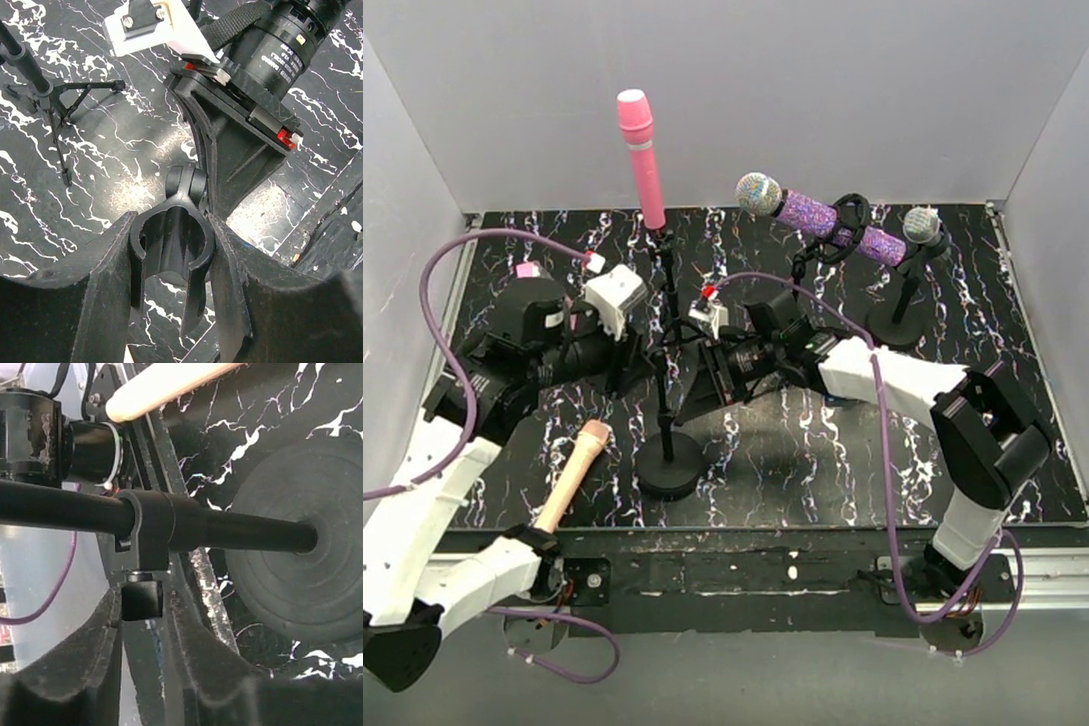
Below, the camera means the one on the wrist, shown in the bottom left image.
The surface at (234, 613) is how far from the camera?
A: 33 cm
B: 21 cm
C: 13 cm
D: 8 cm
A
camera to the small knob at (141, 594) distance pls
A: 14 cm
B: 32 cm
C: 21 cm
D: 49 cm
A
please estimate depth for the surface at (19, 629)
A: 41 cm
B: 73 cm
B
